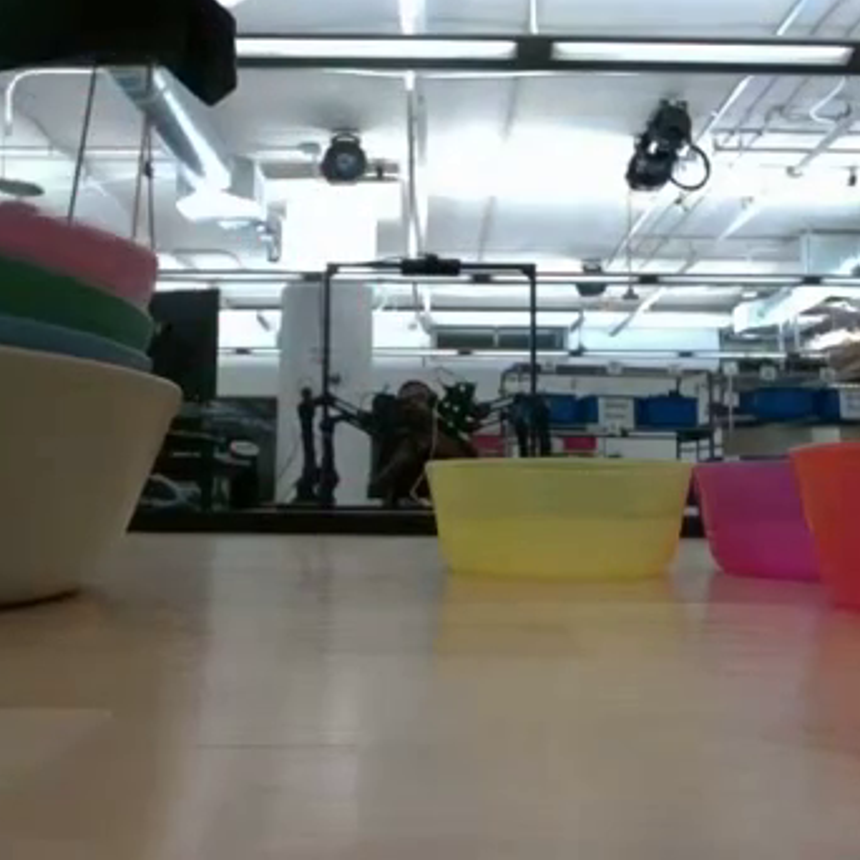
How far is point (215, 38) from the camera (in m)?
0.300
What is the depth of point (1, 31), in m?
0.248
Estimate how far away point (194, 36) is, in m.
0.321
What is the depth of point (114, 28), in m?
0.260
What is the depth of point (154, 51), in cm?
27.7
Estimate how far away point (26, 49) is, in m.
0.249
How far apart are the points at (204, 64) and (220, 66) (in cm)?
0.7
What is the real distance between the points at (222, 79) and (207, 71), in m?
0.013
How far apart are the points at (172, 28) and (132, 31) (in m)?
0.013
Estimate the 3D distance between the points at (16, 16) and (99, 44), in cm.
2.4
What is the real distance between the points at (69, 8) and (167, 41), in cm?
3.1
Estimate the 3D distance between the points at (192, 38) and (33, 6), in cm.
7.9
